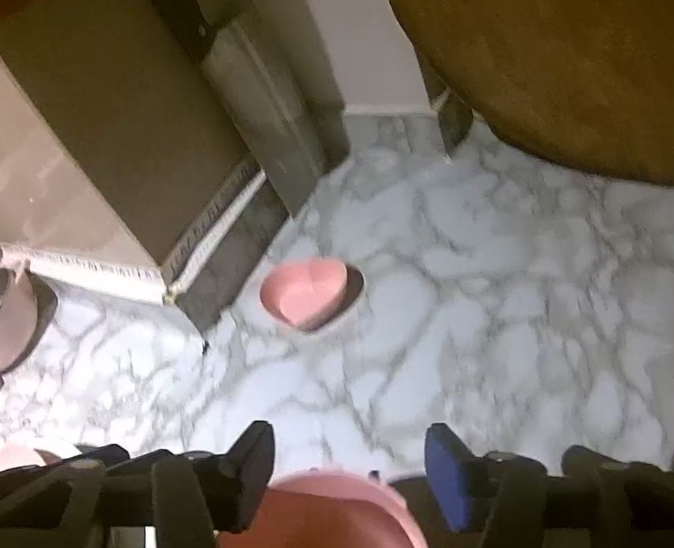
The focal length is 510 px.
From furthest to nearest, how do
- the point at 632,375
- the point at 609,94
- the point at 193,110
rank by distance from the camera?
the point at 193,110 → the point at 609,94 → the point at 632,375

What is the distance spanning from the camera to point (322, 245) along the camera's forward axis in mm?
463

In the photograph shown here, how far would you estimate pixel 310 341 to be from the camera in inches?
15.57

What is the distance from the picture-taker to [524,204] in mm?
415

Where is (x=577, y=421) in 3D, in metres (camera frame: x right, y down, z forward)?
(0.146, 0.088, 0.284)

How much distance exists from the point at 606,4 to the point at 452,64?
0.447ft

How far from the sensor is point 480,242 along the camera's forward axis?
0.40 m

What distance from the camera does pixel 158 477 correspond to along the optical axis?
0.08 m

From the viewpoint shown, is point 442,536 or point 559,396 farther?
point 559,396

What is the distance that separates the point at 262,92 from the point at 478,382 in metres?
0.31

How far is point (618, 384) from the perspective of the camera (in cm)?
28.8

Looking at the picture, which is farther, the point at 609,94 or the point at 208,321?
the point at 208,321

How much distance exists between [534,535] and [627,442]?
25.2 centimetres

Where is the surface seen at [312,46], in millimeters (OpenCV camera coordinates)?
(-24, -214, 456)

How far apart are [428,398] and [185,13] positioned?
0.34 meters

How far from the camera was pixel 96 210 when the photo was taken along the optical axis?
0.36 metres

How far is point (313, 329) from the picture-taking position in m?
0.40

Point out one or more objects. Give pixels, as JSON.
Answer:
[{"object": "pink bowl", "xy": [327, 526]}]
